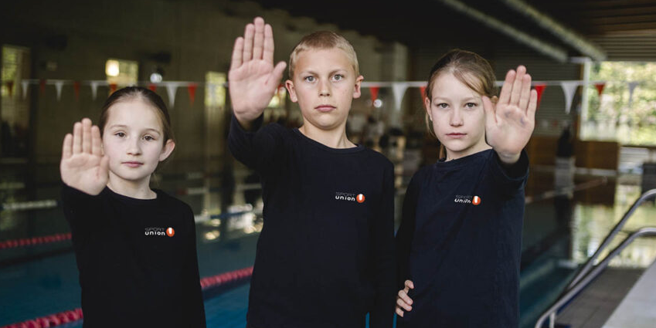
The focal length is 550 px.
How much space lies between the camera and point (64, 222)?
6.16 meters

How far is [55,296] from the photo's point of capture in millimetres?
3734

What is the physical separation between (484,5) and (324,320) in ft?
30.2

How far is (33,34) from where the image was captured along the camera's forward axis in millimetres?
11417

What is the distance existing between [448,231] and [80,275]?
37.0 inches

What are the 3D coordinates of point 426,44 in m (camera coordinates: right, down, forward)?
(3.58, -4.33, 19.99)

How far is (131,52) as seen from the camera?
13268mm

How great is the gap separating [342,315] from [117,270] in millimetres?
557

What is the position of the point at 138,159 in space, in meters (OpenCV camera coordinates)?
(-0.46, -0.01, 1.33)

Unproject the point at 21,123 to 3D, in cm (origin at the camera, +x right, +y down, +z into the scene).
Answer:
(-644, -86, 1156)

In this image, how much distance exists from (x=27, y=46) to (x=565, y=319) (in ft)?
37.8

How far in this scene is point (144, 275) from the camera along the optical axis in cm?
133

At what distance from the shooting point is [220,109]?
625 inches

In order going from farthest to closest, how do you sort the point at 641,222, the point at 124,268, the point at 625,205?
the point at 625,205
the point at 641,222
the point at 124,268

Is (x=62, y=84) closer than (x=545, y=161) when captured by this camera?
Yes

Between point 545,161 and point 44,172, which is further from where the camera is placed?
point 545,161

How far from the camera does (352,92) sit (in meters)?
1.44

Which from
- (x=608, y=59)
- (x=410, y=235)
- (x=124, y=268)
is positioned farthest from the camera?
(x=608, y=59)

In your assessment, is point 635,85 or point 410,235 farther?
point 635,85

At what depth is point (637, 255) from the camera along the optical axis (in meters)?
5.38

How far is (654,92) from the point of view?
23.7m

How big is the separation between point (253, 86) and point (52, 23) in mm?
12300

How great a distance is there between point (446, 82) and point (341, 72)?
1.02 ft
